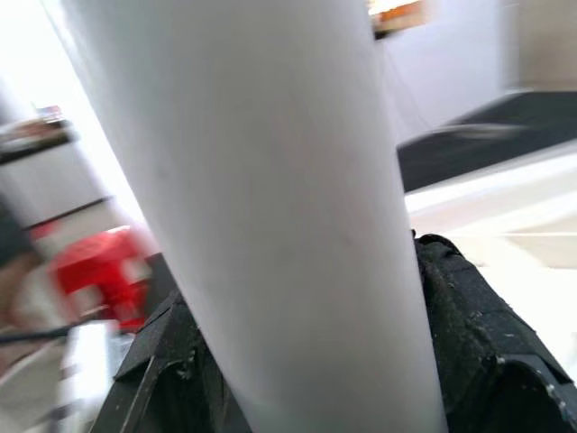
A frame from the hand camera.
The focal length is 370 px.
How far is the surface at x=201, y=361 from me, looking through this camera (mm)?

Somewhere near 64 millimetres.

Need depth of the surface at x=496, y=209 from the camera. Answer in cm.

It's roughly 40.6 centimetres from the lens.

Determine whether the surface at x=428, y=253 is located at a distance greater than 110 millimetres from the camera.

Nope.

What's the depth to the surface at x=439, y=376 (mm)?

About 66 millimetres.

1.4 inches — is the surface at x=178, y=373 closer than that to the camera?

Nope.

